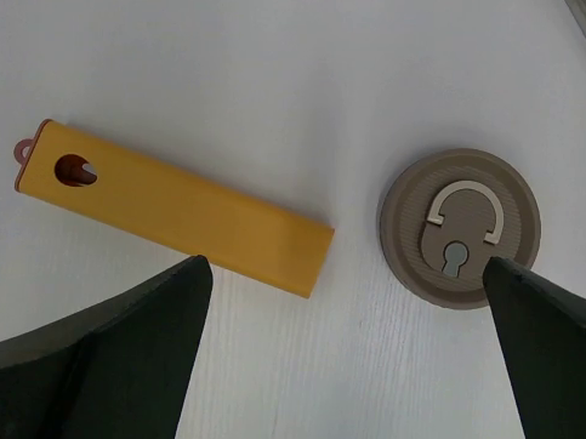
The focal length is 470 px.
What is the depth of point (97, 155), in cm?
29.9
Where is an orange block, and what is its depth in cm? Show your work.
Location: (132, 193)
Edge pixels: (17, 149), (323, 262)
Size in pixels = √((323 − 17)² + (262 − 149)²) = 326 px
Physical size ≈ 21.5 cm
Distance = focal length × physical size / size in pixels = 470 × 21.5 / 326 = 31.0 cm
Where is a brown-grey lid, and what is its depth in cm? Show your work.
Location: (459, 209)
Edge pixels: (400, 279), (517, 172)
Size in pixels = √((517 − 400)² + (279 − 172)²) = 159 px
Physical size ≈ 11.5 cm
Distance = focal length × physical size / size in pixels = 470 × 11.5 / 159 = 34.0 cm
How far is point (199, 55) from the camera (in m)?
0.33
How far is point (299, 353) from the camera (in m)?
0.34
